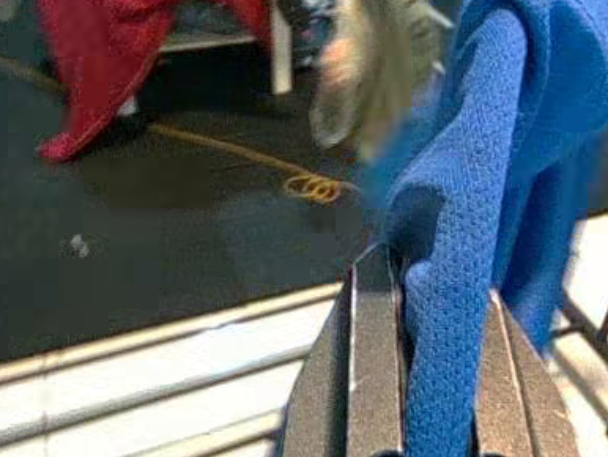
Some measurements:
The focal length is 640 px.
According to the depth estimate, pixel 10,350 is 107.4 cm from the camera.
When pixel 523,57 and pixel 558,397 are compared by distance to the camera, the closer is pixel 558,397.
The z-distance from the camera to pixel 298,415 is 7.5 cm.
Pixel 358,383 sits 7.5 cm from the camera.
